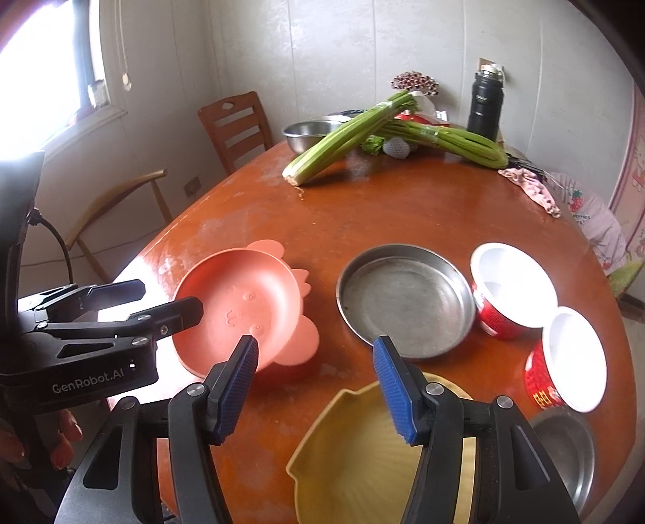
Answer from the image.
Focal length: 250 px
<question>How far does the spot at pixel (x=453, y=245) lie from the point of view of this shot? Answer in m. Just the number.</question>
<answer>0.30</answer>
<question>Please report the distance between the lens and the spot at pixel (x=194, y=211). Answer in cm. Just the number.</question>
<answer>41</answer>
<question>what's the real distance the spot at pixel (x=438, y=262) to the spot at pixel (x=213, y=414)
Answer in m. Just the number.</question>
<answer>0.26</answer>
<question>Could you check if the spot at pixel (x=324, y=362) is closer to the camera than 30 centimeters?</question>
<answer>Yep</answer>
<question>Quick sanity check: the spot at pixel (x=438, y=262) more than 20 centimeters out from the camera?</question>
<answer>Yep</answer>
